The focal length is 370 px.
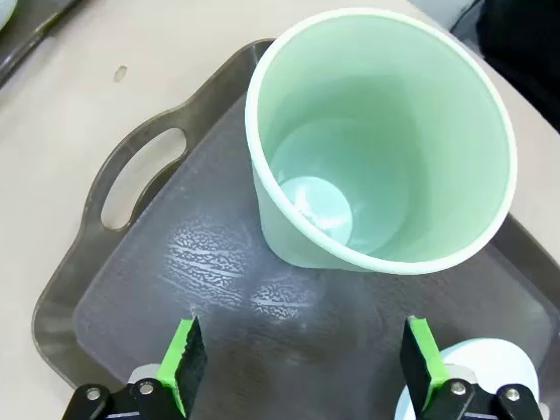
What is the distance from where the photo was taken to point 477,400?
8.6 centimetres

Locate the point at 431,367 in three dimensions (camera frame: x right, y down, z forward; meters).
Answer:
(0.046, 0.048, 0.098)

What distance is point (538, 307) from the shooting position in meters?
0.26

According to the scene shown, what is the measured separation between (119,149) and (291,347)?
0.17m

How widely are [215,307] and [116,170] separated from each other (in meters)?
0.11

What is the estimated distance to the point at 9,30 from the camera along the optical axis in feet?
0.90

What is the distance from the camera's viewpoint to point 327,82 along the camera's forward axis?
14.7cm

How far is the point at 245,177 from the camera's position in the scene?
0.844 ft

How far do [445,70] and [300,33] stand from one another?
5.5 centimetres

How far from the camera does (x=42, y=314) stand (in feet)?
0.68

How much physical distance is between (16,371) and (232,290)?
0.19 metres

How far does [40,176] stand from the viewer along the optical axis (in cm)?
25.0

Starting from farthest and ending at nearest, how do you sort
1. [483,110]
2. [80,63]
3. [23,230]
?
[80,63] > [23,230] > [483,110]

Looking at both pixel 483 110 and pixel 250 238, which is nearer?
pixel 483 110

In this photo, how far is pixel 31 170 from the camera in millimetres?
251

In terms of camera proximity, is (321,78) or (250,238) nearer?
(321,78)

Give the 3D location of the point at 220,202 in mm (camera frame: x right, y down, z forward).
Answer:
(-42, -5, 252)

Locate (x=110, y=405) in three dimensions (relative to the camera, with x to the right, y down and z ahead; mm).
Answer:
(-49, 54, 86)

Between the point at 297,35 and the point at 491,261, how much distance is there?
247mm

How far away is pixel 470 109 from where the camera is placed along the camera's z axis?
117 mm

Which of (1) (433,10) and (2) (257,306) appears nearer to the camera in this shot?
(2) (257,306)

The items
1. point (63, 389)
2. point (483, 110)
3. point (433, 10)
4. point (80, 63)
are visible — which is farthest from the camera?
point (433, 10)

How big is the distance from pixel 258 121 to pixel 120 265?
182 mm
